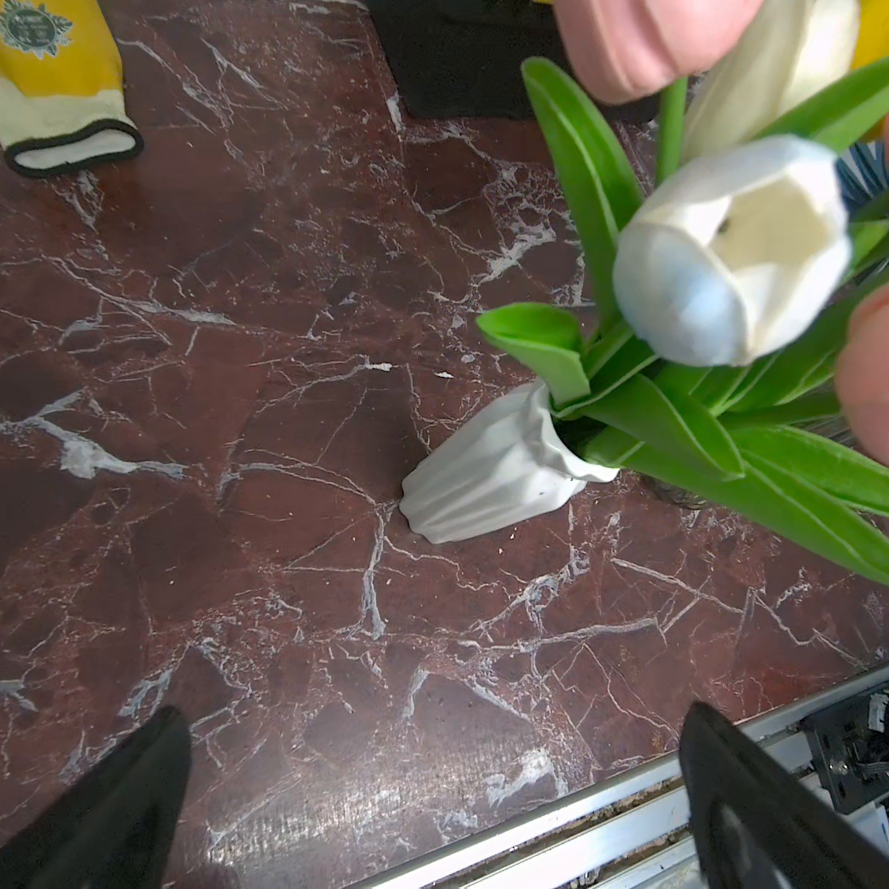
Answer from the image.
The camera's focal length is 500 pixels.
Q1. Does the robot need to move its hand up or down, as its camera sees things, to point at the green stem at (668, 121)?
A1. Up, toward the green stem at (668, 121).

Q2. Along the gripper's pointing direction, would the green stem at (668, 121) lie beyond a 4 centimetres advance?
A2. Yes

Q3. Distance from the jaw tips to the white vase along the approach axis, in cm?
A3. 13.7 centimetres along the approach axis.

Q4. Is the white vase found on the right side of the jaws from the camera's view?
A4. Yes

